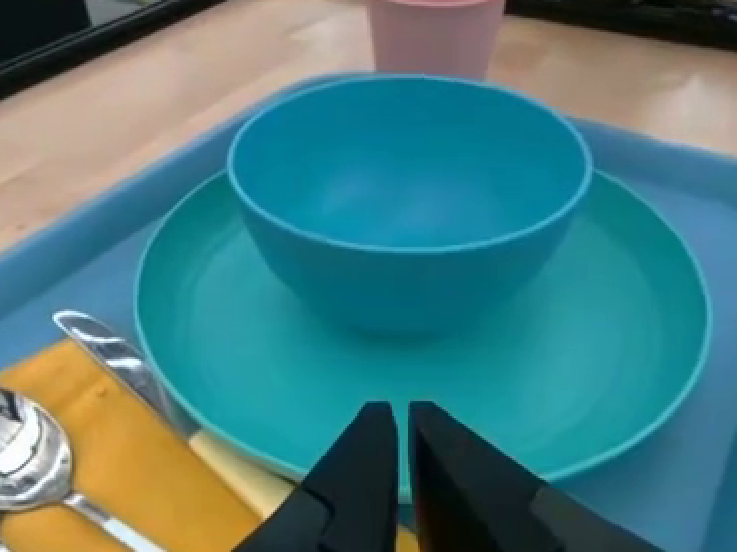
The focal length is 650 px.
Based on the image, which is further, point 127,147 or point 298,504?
point 127,147

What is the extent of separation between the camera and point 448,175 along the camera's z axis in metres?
0.335

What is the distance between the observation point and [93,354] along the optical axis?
0.289 meters

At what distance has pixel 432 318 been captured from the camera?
267 millimetres

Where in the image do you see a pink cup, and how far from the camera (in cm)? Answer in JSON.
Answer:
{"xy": [436, 13], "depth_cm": 36.1}

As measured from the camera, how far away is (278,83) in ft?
1.738

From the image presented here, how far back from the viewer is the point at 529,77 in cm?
53.3

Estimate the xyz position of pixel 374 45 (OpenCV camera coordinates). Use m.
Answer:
(0.003, -0.136, 0.392)

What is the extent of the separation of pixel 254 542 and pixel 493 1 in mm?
362

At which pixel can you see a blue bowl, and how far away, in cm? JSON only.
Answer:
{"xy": [408, 183], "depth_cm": 34.1}

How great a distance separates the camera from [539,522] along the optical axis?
0.065 m

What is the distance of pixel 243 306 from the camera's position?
0.320 meters

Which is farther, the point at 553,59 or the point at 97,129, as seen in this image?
the point at 553,59

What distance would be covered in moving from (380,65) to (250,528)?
27.9 cm

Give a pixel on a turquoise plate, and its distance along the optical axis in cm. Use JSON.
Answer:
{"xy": [629, 344], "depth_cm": 28.7}

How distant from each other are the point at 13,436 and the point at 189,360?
77 millimetres

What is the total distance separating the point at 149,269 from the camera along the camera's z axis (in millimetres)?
308

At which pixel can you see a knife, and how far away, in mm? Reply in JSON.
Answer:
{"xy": [117, 354], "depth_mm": 292}

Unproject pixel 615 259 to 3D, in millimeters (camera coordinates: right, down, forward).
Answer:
(121, -7, 327)

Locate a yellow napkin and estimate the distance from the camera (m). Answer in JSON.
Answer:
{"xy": [117, 474], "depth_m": 0.243}

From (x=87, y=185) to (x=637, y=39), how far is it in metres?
0.477

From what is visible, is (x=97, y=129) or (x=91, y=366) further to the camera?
(x=97, y=129)
